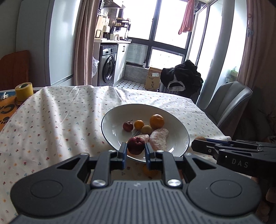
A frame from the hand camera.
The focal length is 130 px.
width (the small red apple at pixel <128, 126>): 2.6 cm
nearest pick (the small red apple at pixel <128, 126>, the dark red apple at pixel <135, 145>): the dark red apple
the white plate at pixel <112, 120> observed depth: 30.8 cm
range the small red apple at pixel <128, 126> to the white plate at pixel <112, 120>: 4.1 cm
